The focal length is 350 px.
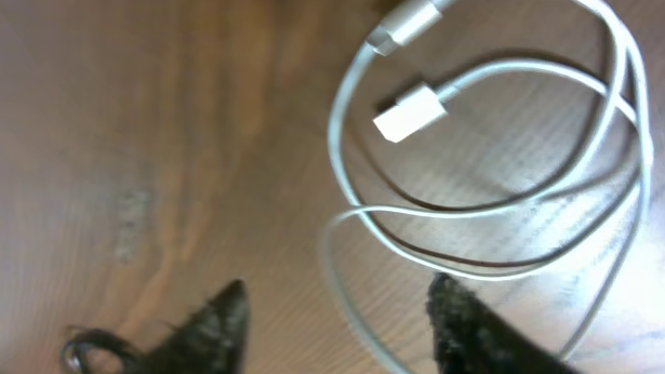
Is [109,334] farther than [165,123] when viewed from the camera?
Yes

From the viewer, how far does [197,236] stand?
22.4cm

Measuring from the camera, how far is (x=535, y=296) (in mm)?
181

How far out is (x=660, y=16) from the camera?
4.46 inches

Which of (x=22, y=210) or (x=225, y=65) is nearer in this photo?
(x=225, y=65)

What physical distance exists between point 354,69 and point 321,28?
21mm

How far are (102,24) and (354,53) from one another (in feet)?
0.41

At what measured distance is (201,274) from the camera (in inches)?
9.57

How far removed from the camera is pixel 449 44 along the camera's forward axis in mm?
133

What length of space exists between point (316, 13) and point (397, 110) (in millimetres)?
51

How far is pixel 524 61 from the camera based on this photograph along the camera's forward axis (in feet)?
0.42

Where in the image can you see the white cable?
[421, 105]

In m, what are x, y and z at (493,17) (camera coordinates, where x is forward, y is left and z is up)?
(0.125, -0.058, 0.061)

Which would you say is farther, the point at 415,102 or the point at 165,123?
the point at 165,123

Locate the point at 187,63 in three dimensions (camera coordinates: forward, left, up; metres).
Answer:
(0.163, 0.068, 0.058)

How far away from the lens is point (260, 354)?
0.28 metres

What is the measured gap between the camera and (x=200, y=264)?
9.39 inches

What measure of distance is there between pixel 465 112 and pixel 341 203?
7.4 centimetres
